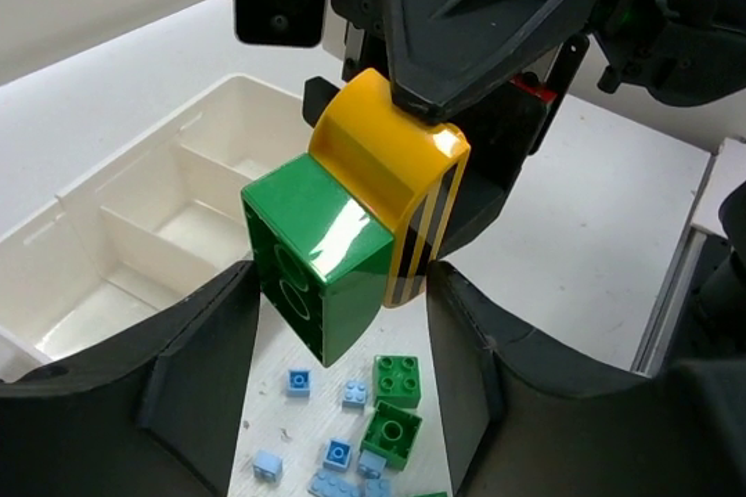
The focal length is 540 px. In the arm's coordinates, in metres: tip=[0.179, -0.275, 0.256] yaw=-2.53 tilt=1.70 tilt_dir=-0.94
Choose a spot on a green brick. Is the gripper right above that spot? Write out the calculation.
Green brick: at (321, 262)
Going straight down, the gripper lands at: (351, 273)
Offset right in the picture: about -0.007 m
Offset up in the picture: about -0.026 m (measured in the arm's xy plane; from this camera angle, the point appears above the landing spot)
Picture right, in the arm's axes = (cos(yaw), sin(yaw)) = (cos(-2.53), sin(-2.53)) = (-0.819, -0.574)
Picture up, in the arm's axes = (-sin(yaw), cos(yaw)) = (0.574, -0.819)
Move = offset right * picture right + offset up * picture up = -0.007 * (-0.819, -0.574) + (-0.026) * (0.574, -0.819) = (-0.009, 0.025) m
Goal = tip + move = (0.179, -0.275) + (-0.009, 0.025) = (0.170, -0.250) m
Distance to move = sqrt((-0.009)^2 + 0.025^2) = 0.027 m
Lined up (within 0.02 m)? 0.027 >= 0.02, so no
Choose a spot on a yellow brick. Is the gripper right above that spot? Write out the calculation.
Yellow brick: at (384, 158)
Going straight down, the gripper lands at: (351, 273)
Offset right in the picture: about 0.005 m
Offset up in the picture: about -0.007 m (measured in the arm's xy plane; from this camera angle, the point appears above the landing spot)
Picture right, in the arm's axes = (cos(yaw), sin(yaw)) = (cos(-2.53), sin(-2.53)) = (-0.819, -0.574)
Picture up, in the arm's axes = (-sin(yaw), cos(yaw)) = (0.574, -0.819)
Move = offset right * picture right + offset up * picture up = 0.005 * (-0.819, -0.574) + (-0.007) * (0.574, -0.819) = (-0.008, 0.003) m
Goal = tip + move = (0.179, -0.275) + (-0.008, 0.003) = (0.171, -0.272) m
Distance to move = sqrt((-0.008)^2 + 0.003^2) = 0.009 m
Lined up (within 0.02 m)? 0.009 < 0.02, so yes
